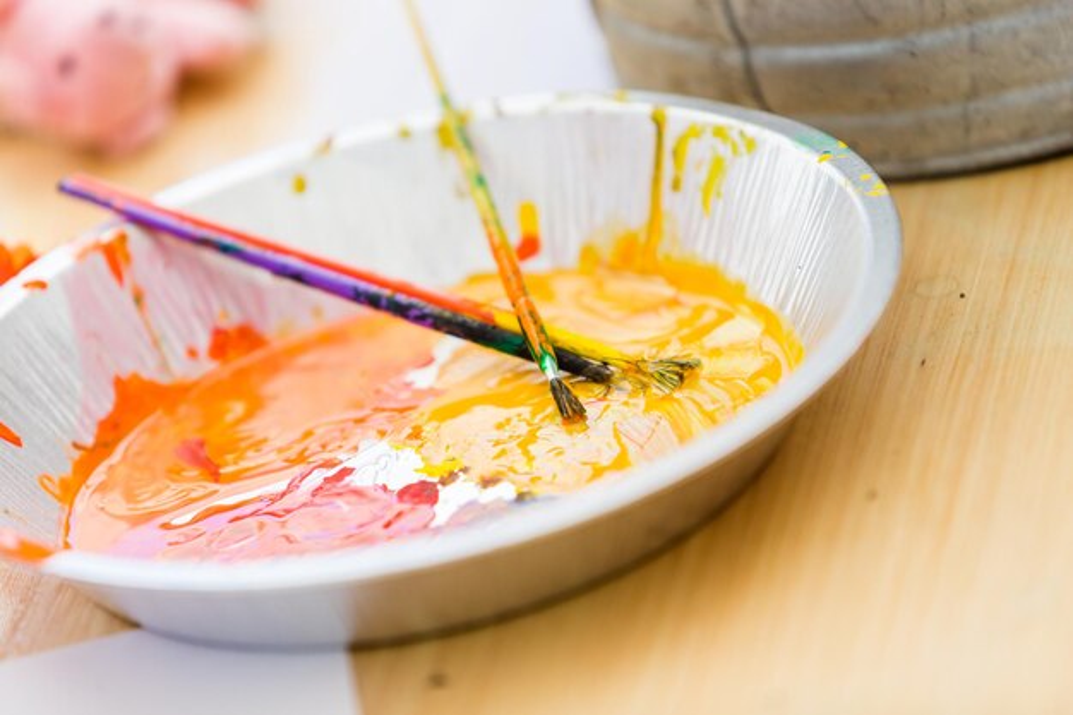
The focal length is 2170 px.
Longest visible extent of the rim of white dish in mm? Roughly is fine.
192
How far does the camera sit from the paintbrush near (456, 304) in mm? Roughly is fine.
556
